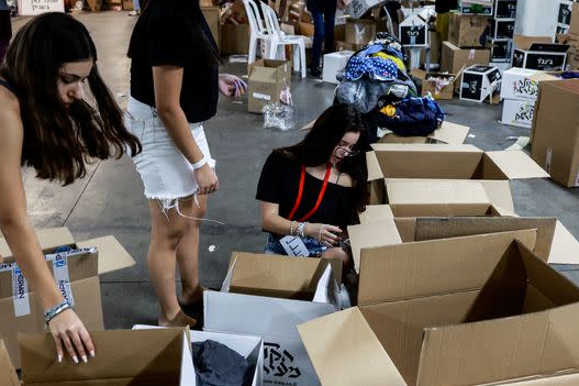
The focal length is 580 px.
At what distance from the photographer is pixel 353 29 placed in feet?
23.3

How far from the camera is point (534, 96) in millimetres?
4730

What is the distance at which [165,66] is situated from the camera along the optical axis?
1.62 m

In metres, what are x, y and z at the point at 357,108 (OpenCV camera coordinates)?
(0.45, -0.56, 3.83)

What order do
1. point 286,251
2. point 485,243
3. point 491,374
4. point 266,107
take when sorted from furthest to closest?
point 266,107
point 286,251
point 485,243
point 491,374

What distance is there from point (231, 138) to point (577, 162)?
2450 mm

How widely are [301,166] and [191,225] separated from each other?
1.58ft

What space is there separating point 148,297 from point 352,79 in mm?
2241

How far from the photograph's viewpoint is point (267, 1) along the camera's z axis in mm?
7380

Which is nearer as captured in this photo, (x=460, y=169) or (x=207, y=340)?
(x=207, y=340)

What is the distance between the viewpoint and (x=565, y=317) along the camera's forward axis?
1289 millimetres

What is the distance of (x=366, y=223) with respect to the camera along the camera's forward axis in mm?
1937

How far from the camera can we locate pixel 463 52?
608 cm

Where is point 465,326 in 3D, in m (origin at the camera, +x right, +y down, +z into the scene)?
(0.36, 0.27, 1.21)

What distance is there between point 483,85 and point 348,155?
3792mm

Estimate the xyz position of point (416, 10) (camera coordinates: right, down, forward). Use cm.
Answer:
(149, -214, 672)

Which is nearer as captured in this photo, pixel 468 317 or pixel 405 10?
pixel 468 317

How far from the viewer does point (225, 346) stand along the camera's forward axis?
1.73m

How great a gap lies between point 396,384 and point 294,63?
587 cm

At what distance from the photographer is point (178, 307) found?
7.01 ft

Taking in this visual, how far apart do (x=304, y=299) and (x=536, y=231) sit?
76cm

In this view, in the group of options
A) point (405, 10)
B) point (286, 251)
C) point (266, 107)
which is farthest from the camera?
point (405, 10)

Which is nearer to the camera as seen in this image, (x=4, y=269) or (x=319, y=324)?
(x=319, y=324)
